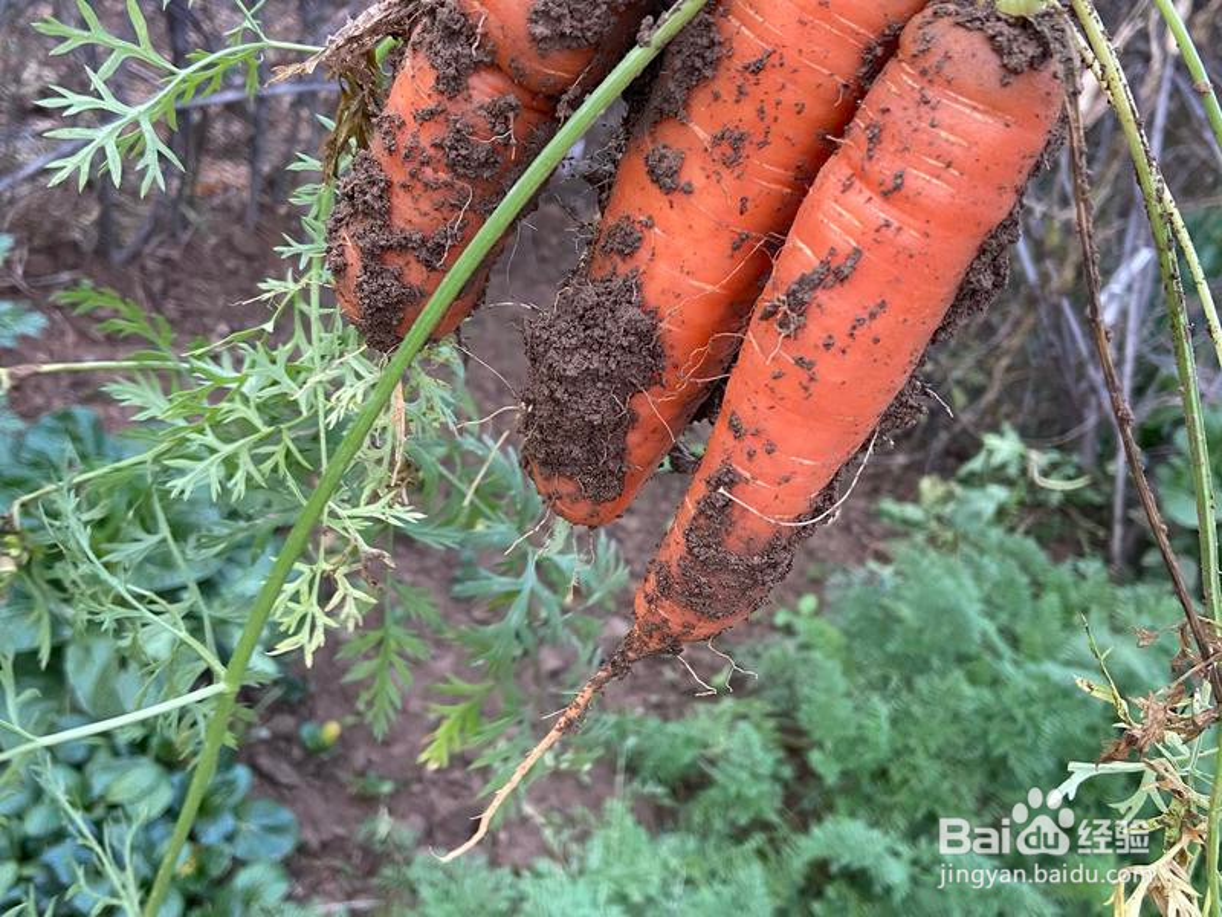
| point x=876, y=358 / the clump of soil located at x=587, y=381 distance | 69 millimetres |
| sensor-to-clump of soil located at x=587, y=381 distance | 324 millimetres |
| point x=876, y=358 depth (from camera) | 313 millimetres |
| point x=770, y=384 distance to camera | 321 millimetres |
